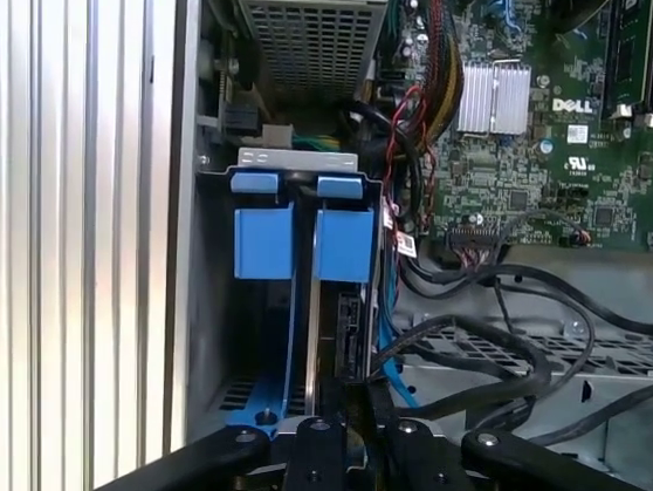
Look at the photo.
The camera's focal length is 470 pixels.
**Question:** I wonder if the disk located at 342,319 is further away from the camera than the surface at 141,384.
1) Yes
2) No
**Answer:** 2

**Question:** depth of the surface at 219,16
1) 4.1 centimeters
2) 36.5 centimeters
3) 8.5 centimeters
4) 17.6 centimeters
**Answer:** 4

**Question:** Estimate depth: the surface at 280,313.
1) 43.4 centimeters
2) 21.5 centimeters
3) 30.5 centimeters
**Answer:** 3

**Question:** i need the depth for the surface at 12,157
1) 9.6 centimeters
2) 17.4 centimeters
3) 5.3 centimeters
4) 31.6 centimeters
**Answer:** 4

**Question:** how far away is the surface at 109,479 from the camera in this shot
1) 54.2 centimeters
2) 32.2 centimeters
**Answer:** 2

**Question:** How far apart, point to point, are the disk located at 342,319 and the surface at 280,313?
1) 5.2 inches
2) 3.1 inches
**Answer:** 1

